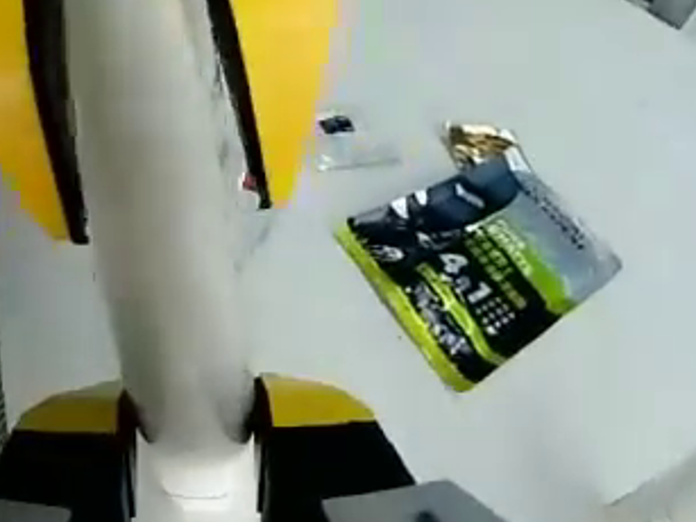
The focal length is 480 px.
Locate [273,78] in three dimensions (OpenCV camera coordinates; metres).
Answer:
(-0.011, -0.028, 0.069)

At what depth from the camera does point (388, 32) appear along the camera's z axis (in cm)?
46.7

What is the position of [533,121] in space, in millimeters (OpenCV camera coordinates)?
(166, -108, 379)

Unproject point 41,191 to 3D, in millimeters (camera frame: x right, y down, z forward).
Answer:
(-49, -10, 65)

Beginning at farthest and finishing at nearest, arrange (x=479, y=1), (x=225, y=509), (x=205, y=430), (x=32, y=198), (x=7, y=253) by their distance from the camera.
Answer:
(x=479, y=1) > (x=7, y=253) > (x=225, y=509) > (x=205, y=430) > (x=32, y=198)

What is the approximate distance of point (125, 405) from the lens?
3.63 inches

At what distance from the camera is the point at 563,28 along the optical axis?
1.893ft

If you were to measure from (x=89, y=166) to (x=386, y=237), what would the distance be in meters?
0.21

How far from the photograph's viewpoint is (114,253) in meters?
0.07

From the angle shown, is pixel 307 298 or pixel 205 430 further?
pixel 307 298

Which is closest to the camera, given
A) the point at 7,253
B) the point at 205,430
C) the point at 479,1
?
the point at 205,430

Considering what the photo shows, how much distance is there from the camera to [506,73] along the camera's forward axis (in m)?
0.43

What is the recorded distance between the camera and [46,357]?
180mm

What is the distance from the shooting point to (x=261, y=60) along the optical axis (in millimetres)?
67

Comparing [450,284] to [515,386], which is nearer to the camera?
[515,386]

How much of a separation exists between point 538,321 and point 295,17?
8.50 inches

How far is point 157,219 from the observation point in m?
0.07

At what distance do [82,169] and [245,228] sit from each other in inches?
7.34

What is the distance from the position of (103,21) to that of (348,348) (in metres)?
0.18

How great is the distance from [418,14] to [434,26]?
34 mm

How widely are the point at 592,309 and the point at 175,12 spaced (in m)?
0.26

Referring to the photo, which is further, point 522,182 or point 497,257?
point 522,182

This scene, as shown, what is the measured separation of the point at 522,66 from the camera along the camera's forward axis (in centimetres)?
45.2
